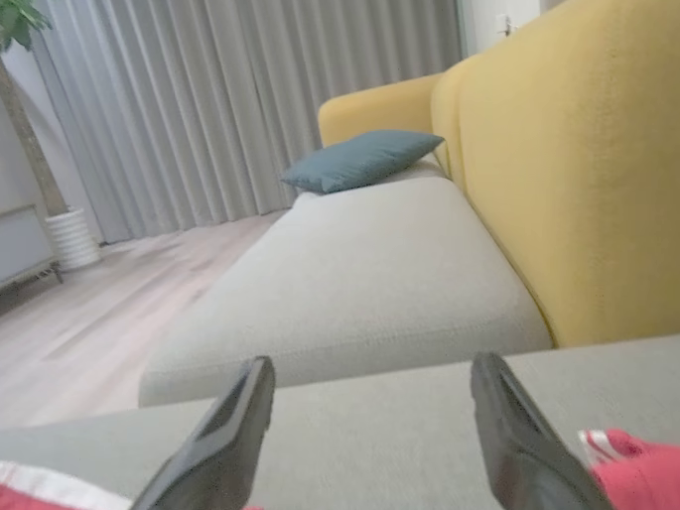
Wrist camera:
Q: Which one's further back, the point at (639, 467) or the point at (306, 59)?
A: the point at (306, 59)
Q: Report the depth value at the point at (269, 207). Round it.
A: 3.9m
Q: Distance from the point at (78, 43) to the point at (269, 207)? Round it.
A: 1.7m
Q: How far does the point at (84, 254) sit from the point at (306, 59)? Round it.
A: 2.0m
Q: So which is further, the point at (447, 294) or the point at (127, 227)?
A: the point at (127, 227)
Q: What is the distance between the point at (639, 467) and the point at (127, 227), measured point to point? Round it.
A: 4.3m
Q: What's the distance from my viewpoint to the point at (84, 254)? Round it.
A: 3.3m
